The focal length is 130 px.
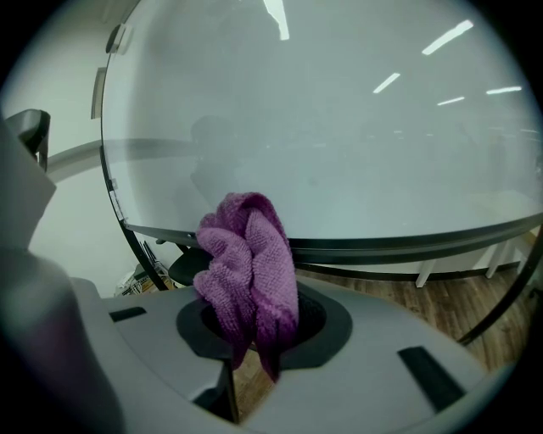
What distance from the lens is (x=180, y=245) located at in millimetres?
822

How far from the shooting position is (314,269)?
0.89m

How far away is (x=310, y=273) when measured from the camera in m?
0.90

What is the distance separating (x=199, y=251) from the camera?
0.76m

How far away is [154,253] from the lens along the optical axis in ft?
2.86

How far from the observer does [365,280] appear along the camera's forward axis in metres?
0.72

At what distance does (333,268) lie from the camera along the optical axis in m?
0.84
